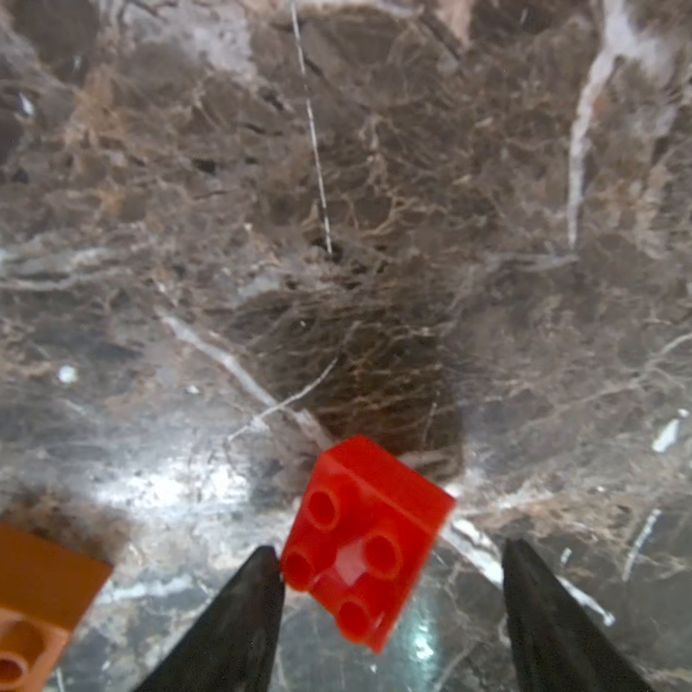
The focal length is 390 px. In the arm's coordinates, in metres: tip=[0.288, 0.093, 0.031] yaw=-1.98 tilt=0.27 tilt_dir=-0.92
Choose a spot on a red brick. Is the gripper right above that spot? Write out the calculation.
Red brick: pixel (368, 539)
Going straight down, the gripper lands at: (394, 567)
Offset right in the image ≈ -0.006 m
Offset up in the image ≈ 0.012 m
Image right, in the arm's axes = (cos(yaw), sin(yaw)) = (cos(-1.98), sin(-1.98)) = (-0.398, -0.917)
Image up, in the arm's axes = (-sin(yaw), cos(yaw)) = (0.917, -0.398)
Move = offset right × image right + offset up × image up = -0.006 × (-0.398, -0.917) + 0.012 × (0.917, -0.398) = (0.013, 0.001) m
New position = tip + move = (0.288, 0.093) + (0.013, 0.001) = (0.301, 0.094) m
Distance to move = √(0.013² + 0.001²) = 0.013 m
Lined up (within 0.02 m)? 0.013 < 0.02, so yes
